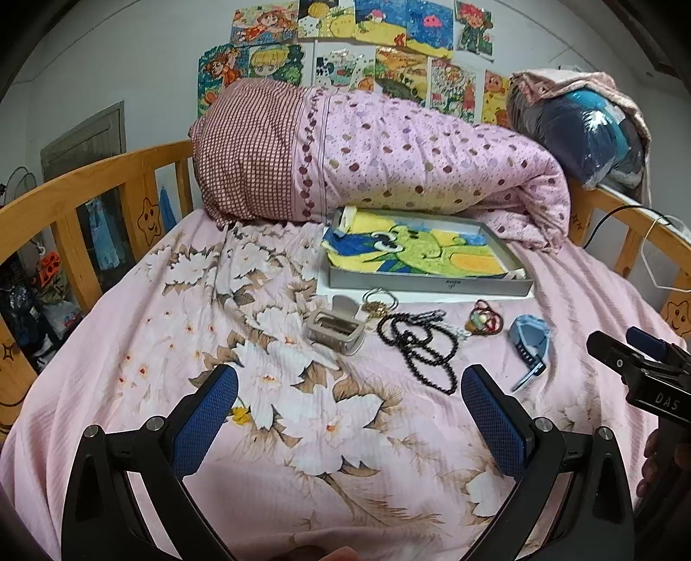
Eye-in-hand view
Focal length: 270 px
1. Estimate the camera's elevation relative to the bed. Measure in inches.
8.2
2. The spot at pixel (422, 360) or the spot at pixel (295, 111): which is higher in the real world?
spot at pixel (295, 111)
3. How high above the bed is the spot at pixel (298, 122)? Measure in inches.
9.1
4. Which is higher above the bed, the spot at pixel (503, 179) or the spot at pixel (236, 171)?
spot at pixel (503, 179)
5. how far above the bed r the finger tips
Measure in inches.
4.2
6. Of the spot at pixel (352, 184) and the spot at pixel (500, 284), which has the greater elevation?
spot at pixel (352, 184)
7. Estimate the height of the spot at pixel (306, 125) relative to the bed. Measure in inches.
8.8
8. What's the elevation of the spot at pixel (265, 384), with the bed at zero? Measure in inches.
0.0
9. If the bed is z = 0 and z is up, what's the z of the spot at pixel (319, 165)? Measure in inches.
5.6
